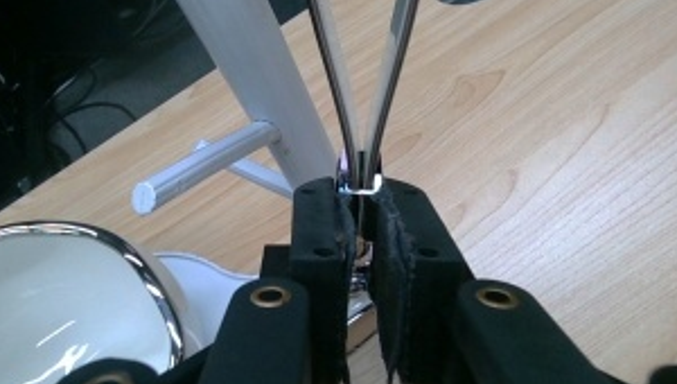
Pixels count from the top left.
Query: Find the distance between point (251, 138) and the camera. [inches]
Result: 5.4 in
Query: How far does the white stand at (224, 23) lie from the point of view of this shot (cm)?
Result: 11.6 cm
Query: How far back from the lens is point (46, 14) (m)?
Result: 1.380 m
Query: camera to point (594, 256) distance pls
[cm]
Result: 23.3 cm
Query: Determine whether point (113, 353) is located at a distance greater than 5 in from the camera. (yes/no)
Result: Yes
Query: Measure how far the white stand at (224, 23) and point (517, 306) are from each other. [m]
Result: 0.090 m
